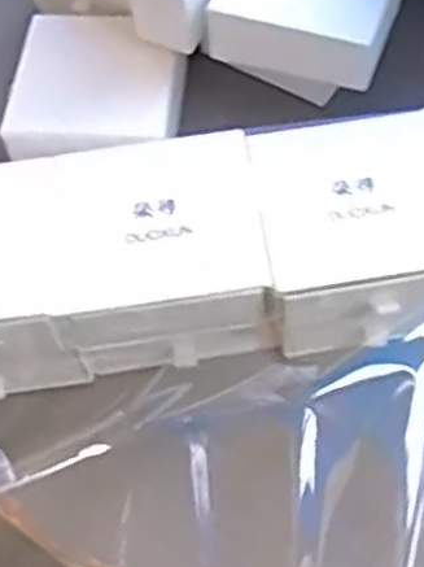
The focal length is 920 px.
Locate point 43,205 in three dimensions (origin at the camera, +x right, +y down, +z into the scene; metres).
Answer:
(-0.079, -0.037, 0.433)

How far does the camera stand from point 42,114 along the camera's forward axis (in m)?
0.517

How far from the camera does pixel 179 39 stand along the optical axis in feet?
1.673

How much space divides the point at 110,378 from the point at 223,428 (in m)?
0.062

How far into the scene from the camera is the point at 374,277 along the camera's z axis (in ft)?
1.323

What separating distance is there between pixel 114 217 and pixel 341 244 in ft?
0.344

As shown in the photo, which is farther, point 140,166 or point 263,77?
point 263,77

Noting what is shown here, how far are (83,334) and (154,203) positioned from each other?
6.9 centimetres

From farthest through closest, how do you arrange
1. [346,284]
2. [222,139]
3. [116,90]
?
[116,90]
[222,139]
[346,284]

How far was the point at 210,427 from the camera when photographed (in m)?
0.453

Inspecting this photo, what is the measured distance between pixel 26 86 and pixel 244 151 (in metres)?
0.158

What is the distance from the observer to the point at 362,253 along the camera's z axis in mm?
406

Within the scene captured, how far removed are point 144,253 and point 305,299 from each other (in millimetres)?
75

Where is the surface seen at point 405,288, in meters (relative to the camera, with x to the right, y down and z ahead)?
(0.085, 0.002, 0.403)

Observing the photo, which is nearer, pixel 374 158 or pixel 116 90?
pixel 374 158

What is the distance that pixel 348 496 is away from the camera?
0.434 m

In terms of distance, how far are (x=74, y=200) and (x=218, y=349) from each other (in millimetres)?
103

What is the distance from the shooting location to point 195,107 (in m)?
0.562

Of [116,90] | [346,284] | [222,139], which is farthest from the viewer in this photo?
[116,90]

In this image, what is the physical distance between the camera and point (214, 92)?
0.560 metres

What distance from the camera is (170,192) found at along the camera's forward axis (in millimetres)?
431

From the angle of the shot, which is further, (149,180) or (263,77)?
(263,77)

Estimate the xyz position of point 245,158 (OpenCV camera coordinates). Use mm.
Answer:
(16, -60, 437)
